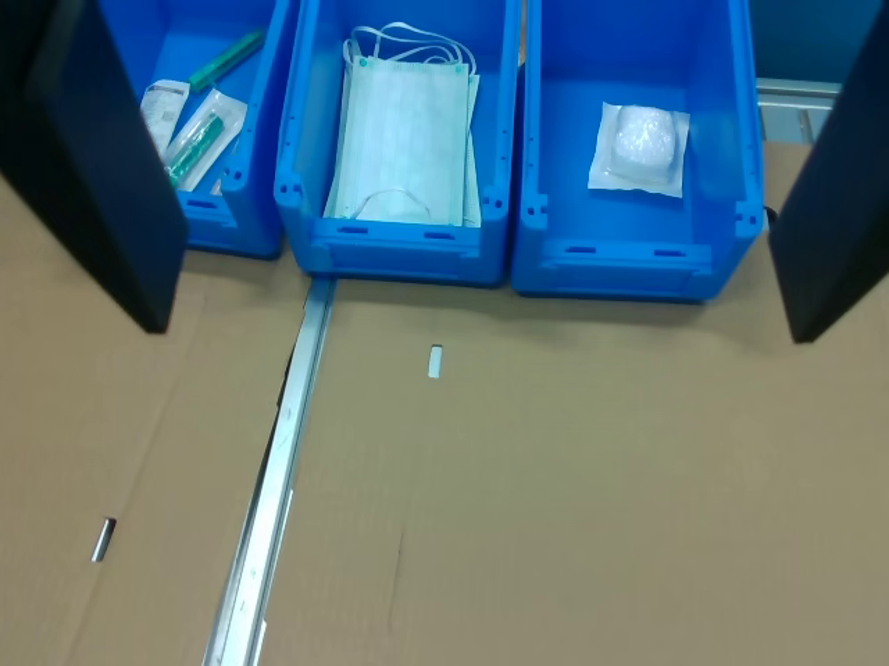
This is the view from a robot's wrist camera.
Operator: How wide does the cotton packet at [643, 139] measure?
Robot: Approx. 6.7 centimetres.
